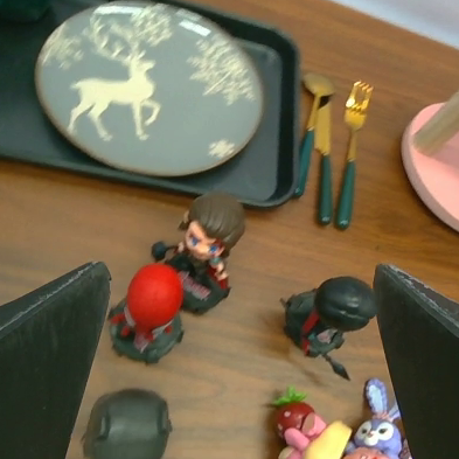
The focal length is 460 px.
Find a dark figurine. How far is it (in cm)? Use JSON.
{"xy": [213, 223], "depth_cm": 30.9}
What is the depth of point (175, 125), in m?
0.44
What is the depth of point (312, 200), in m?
0.46
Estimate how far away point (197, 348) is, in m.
0.36
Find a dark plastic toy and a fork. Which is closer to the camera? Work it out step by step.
Dark plastic toy: pixel (130, 428), depth: about 23.4 cm
Fork: pixel (360, 95), depth: about 55.1 cm
Comparison: 23.4 < 55.1
Closer: dark plastic toy
